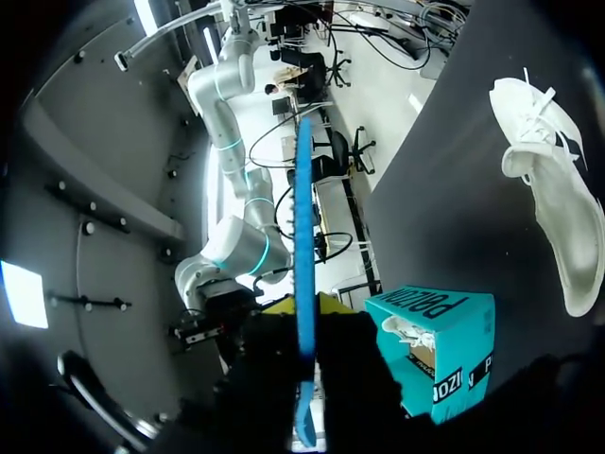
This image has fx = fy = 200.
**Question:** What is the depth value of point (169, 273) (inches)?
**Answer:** Roughly 108.4 inches.

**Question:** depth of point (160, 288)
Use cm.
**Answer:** Approximately 240.7 centimeters.

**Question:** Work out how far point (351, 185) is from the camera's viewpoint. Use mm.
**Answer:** Looks like 3496 millimeters.

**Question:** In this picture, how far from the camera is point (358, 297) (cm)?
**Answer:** Roughly 294.1 centimeters from the viewpoint.

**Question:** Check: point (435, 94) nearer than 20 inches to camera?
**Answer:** yep

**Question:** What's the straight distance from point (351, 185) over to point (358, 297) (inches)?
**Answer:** Looks like 76.2 inches.

